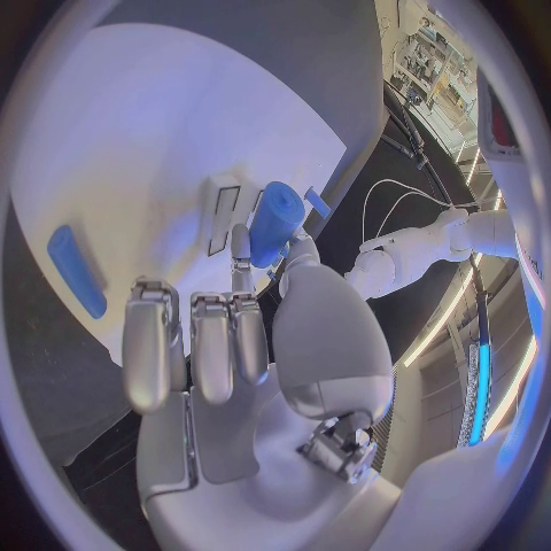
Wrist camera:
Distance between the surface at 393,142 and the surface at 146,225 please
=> Approximately 0.809 m.
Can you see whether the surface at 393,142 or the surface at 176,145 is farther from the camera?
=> The surface at 393,142.
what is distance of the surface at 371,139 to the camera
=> Approximately 0.352 m.
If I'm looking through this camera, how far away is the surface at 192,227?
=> Approximately 0.109 m.
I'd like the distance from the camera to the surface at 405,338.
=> Approximately 0.781 m.
